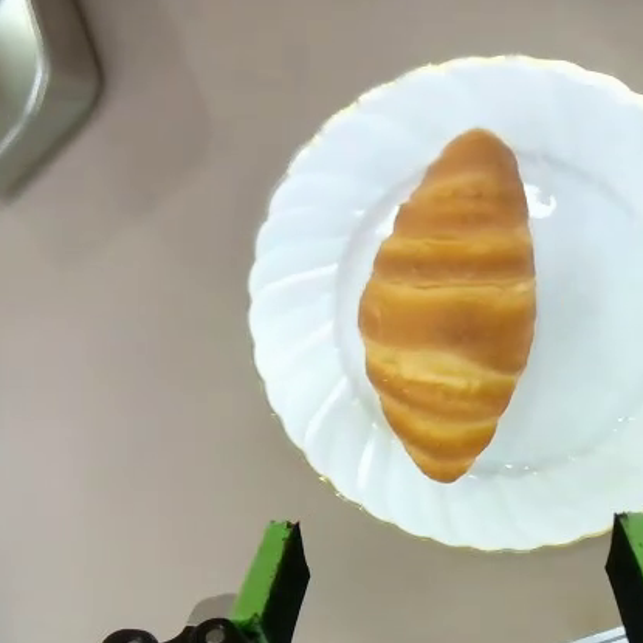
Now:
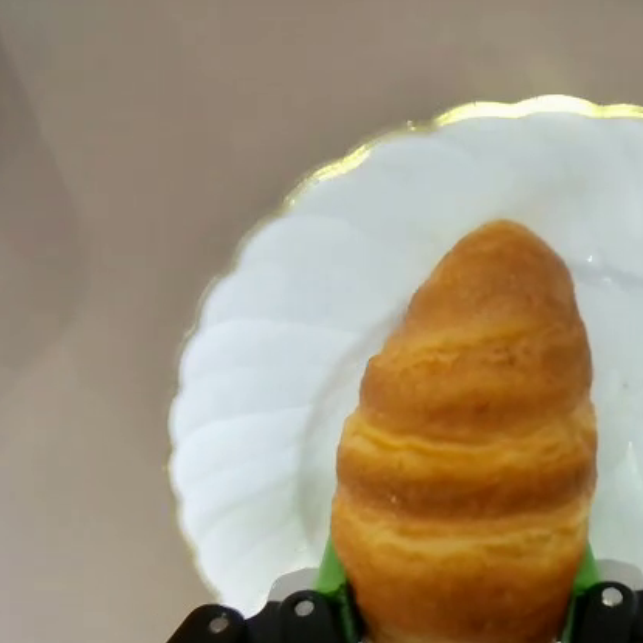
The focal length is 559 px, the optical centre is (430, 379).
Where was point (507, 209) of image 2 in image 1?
[484, 124]
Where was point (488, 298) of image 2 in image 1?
[466, 159]
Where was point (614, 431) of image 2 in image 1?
[550, 270]
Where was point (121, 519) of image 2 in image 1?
[192, 335]
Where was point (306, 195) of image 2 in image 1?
[365, 101]
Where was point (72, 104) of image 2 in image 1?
[208, 36]
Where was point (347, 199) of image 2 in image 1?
[390, 105]
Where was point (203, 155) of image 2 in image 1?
[299, 77]
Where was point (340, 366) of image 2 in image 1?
[373, 210]
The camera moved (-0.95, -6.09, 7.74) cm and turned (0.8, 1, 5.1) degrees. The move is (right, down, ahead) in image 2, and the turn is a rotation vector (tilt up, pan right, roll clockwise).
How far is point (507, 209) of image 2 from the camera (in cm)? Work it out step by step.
Same point in image 1: (484, 124)
Lens distortion: too large to triangulate
Depth ≈ 12.6 cm
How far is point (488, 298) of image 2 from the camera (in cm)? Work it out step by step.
Same point in image 1: (466, 159)
Lens distortion: too large to triangulate
Depth ≈ 11.6 cm
